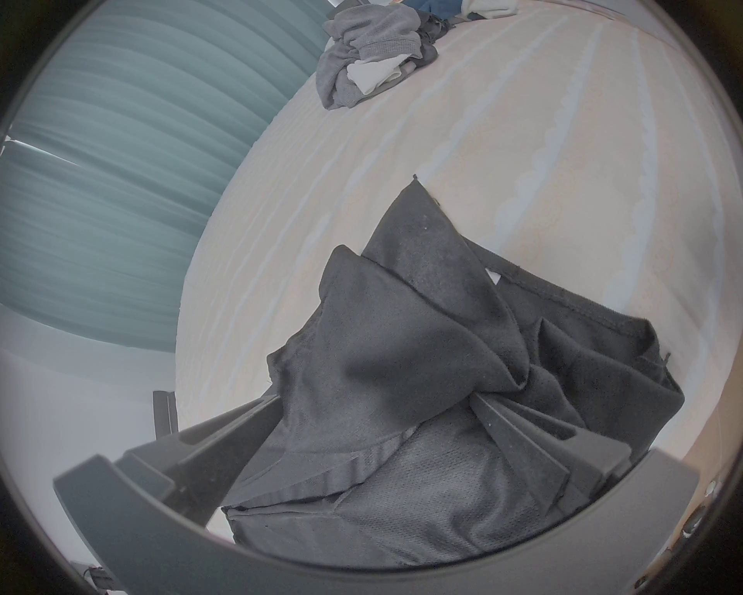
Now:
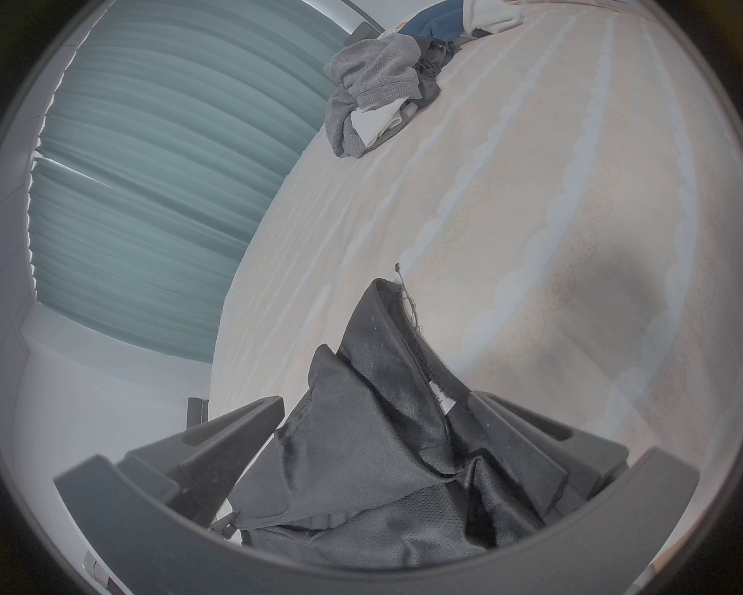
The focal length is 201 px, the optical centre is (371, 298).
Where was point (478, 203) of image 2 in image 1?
[487, 129]
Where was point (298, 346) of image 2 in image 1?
[292, 282]
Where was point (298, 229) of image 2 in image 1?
[279, 179]
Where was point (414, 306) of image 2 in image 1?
[439, 205]
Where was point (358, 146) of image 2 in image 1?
[353, 95]
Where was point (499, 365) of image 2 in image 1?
[532, 238]
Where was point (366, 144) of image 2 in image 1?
[363, 92]
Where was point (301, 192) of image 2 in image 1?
[279, 149]
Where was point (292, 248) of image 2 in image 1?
[273, 196]
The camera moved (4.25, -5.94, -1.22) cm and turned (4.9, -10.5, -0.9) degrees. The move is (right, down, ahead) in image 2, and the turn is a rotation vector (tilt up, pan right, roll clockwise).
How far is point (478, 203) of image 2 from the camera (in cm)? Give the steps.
Same point in image 1: (487, 129)
Lens distortion: too large to triangulate
Estimated depth ≈ 12.2 cm
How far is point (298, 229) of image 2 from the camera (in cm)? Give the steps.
Same point in image 1: (279, 179)
Lens distortion: too large to triangulate
Estimated depth ≈ 39.3 cm
